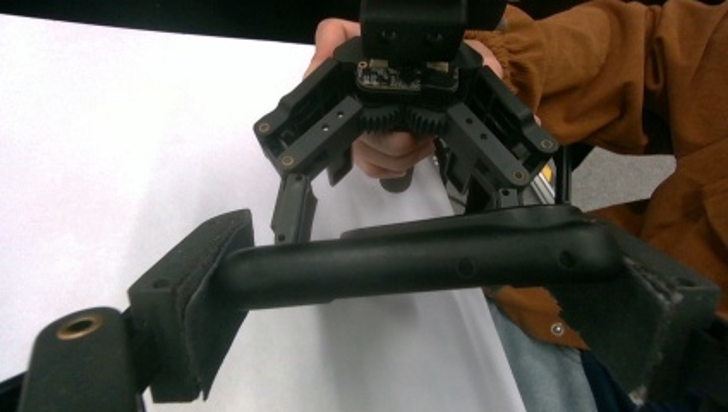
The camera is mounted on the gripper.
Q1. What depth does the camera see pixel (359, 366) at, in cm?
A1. Maybe 20.3 cm.

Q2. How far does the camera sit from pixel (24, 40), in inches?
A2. I'd say 14.0 in.

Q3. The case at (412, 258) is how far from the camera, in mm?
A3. Around 72 mm.

